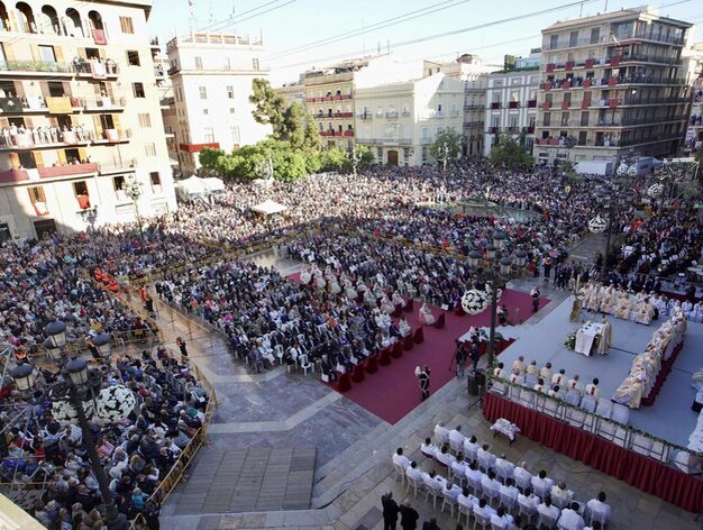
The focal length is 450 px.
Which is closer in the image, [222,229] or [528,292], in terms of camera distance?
[528,292]

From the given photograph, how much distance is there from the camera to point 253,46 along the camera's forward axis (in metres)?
55.8

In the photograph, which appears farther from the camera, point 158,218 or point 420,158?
point 420,158

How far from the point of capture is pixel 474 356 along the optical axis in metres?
14.8

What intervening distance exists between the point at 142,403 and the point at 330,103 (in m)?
64.2

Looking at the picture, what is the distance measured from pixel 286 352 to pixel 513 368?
7.77 meters

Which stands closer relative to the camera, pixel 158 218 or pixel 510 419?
pixel 510 419

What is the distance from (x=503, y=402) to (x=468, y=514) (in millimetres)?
3650

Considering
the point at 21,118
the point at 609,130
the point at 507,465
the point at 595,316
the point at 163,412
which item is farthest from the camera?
the point at 609,130

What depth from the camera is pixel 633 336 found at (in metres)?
15.2

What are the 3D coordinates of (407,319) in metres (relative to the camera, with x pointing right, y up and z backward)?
(2.48, -2.43, -19.86)

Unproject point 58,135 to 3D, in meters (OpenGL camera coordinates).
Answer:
(-21.36, 9.47, -32.50)

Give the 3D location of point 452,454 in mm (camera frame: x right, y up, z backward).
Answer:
(2614, -4922, -11578)

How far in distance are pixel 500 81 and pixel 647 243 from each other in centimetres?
4582

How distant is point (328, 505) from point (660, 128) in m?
64.2

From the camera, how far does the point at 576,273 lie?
2202cm

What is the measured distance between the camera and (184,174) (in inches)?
2276

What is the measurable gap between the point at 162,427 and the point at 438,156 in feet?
171

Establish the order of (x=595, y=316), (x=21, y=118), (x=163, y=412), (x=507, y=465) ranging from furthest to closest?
1. (x=21, y=118)
2. (x=595, y=316)
3. (x=163, y=412)
4. (x=507, y=465)

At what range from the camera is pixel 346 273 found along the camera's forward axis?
956 inches

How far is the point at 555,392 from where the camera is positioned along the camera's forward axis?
11758mm

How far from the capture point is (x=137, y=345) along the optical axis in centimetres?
1841

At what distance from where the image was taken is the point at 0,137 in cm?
3011
